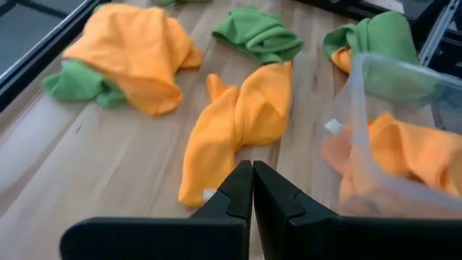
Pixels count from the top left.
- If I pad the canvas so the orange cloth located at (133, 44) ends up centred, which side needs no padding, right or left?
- Right.
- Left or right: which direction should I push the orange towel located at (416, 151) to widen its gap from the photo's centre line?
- Right.
